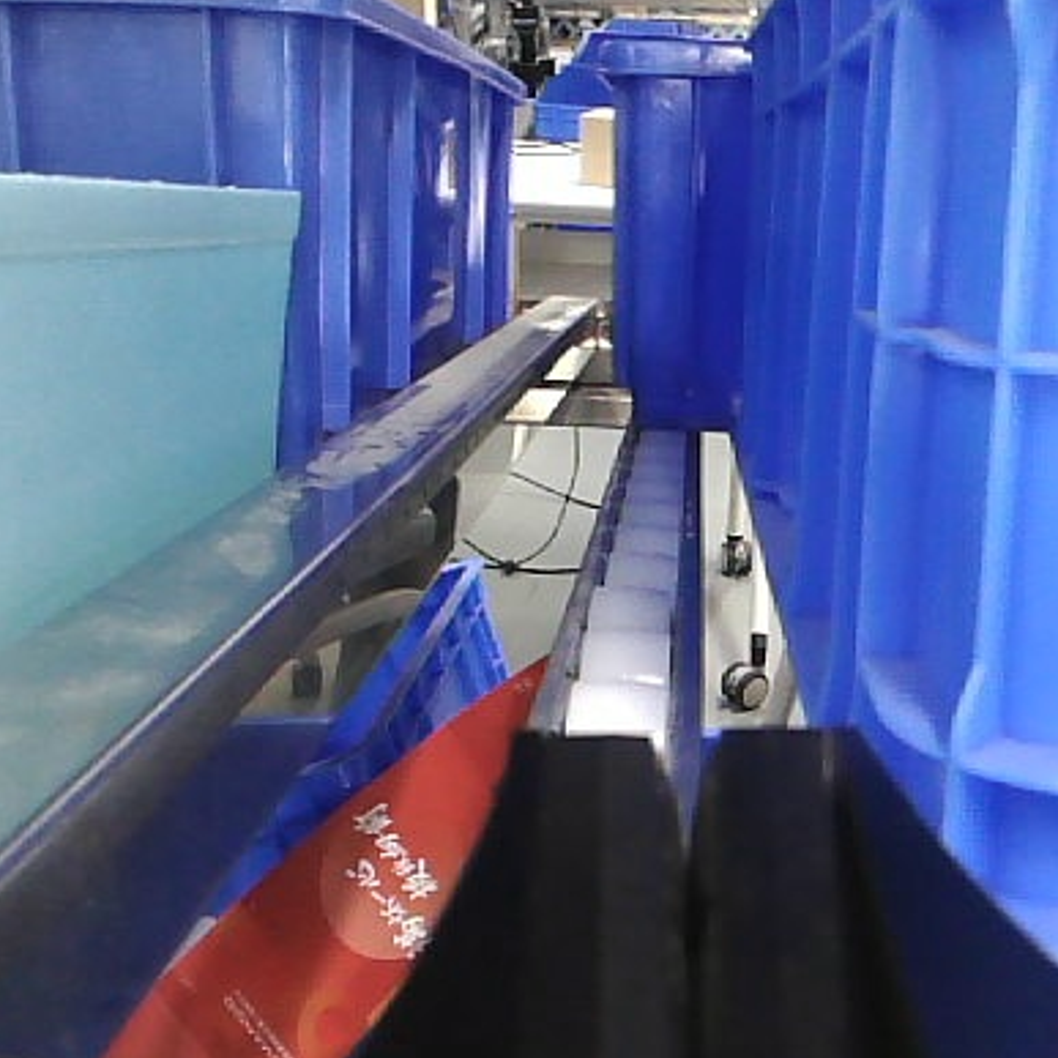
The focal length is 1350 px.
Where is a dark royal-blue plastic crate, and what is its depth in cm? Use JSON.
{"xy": [682, 88], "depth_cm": 58.4}
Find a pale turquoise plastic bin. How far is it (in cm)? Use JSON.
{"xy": [42, 359], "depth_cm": 29.3}
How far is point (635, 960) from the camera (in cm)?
8.0
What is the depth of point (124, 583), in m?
0.317
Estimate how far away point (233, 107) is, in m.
0.450
